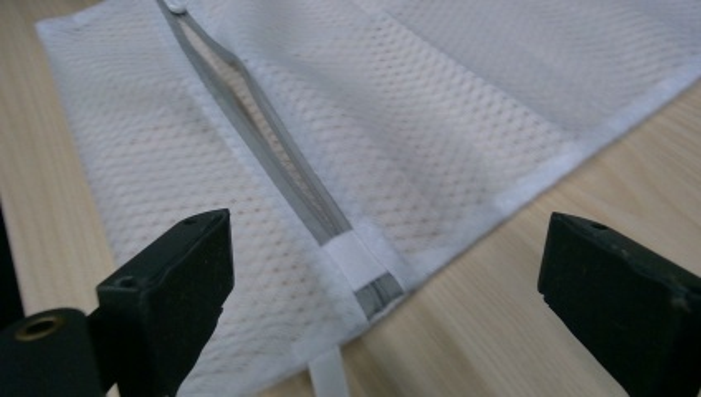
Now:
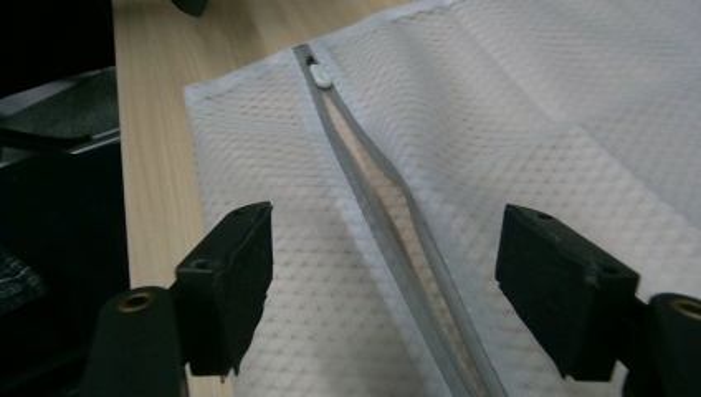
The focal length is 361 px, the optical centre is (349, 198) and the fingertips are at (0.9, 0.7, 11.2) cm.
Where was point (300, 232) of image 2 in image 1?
[154, 113]
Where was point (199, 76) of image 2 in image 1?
[51, 13]
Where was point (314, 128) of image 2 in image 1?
[170, 43]
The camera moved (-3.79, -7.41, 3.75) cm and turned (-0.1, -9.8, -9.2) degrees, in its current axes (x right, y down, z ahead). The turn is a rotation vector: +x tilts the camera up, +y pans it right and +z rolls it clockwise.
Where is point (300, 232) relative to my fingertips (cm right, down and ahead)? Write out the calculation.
In image 1: (154, 113)
Lens distortion: small
Corrected for the turn = (154, 113) rotated by (0.1, 9.8, 9.2) degrees = (242, 95)
Disparity in y = 95 - 232 = -137 px
Pixels from centre = 95 - 198 = -103 px
Depth = (focal length × move down - pixels from centre × move ahead) / disparity = (361 × (-7.41) - (-103) × 3.75) / (-137) = (-2675.01 - (-386.25)) / (-137) = -2288.76 / (-137) = 16.7 cm
Right of the camera = (x - centre x) × depth / focal length = (300 - 349) × 16.7 / 361 = -2.3 cm
Down from the camera = (y - centre y) × depth / focal length = (232 - 198) × 16.7 / 361 = 1.6 cm
Offset = (right, down, depth) - fingertips = (-2.3, 1.6, 16.7) - (0.9, 0.7, 11.2) = (-3.2, 0.9, 5.5) cm
Is that point where the fingertips would close? no
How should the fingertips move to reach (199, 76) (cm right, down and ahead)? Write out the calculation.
In image 1: (51, 13)
Lens distortion: small
Corrected for the turn = (51, 13) rotated by (0.1, 9.8, 9.2) degrees = (171, -4)
Disparity in y = -4 - 76 = -80 px
Pixels from centre = -4 - 198 = -202 px
Depth = (focal length × move down - pixels from centre × move ahead) / disparity = (361 × (-7.41) - (-202) × 3.75) / (-80) = (-2675.01 - (-757.5)) / (-80) = -1917.51 / (-80) = 24.0 cm
Right of the camera = (x - centre x) × depth / focal length = (199 - 349) × 24.0 / 361 = -10.0 cm
Down from the camera = (y - centre y) × depth / focal length = (76 - 198) × 24.0 / 361 = -8.1 cm
Offset = (right, down, depth) - fingertips = (-10.0, -8.1, 24.0) - (0.9, 0.7, 11.2) = (-10.9, -8.8, 12.8) cm
Is that point where the fingertips would close? no
